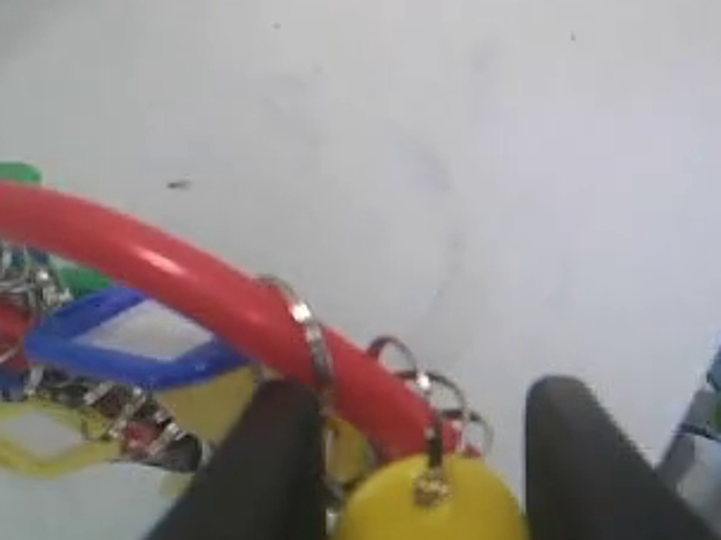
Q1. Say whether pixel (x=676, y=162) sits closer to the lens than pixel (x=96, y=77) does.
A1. no

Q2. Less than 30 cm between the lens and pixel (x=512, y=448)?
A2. no

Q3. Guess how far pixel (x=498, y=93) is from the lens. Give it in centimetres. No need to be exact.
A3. approximately 47 cm

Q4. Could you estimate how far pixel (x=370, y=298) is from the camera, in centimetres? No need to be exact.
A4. approximately 43 cm

